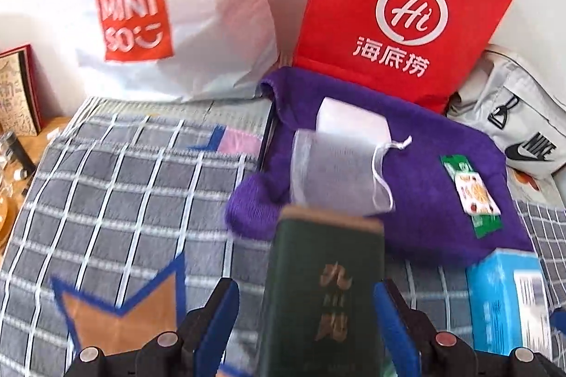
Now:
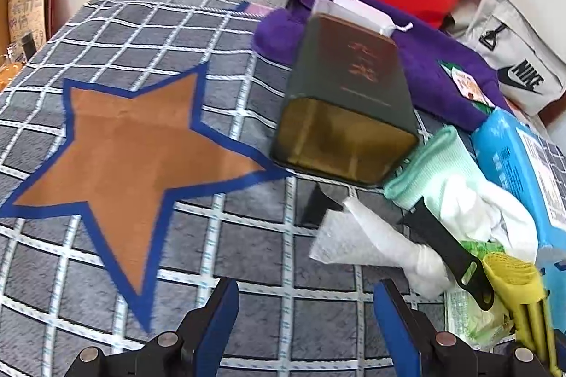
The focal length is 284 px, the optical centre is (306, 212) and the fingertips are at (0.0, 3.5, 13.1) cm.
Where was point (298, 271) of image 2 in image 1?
out of view
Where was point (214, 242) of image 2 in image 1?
out of view
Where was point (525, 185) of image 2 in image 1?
[506, 347]
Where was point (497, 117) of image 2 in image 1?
[495, 263]
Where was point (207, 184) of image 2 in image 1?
out of view
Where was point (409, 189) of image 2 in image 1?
out of view
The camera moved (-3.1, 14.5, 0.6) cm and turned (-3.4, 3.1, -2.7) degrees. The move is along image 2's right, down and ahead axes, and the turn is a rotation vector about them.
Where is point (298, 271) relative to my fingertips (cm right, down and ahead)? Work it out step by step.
Same point in image 1: out of view, so can't triangulate
Depth ≈ 15.5 cm
Right of the camera = (x - centre x) × depth / focal length = (298 - 306) × 15.5 / 284 = -0.4 cm
Down from the camera = (y - centre y) × depth / focal length = (271 - 212) × 15.5 / 284 = 3.2 cm
Offset = (right, down, depth) - fingertips = (-0.4, 3.2, 15.5) - (0.0, 3.5, 13.1) = (-0.4, -0.3, 2.4) cm
Between the fingers? no
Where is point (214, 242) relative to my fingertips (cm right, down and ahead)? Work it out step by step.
Same point in image 1: out of view, so can't triangulate
Depth ≈ 14.6 cm
Right of the camera ≈ -4.9 cm
Down from the camera ≈ 1.6 cm
Offset = (right, down, depth) - fingertips = (-4.9, 1.6, 14.6) - (0.0, 3.5, 13.1) = (-4.9, -1.9, 1.5) cm
Between the fingers? no
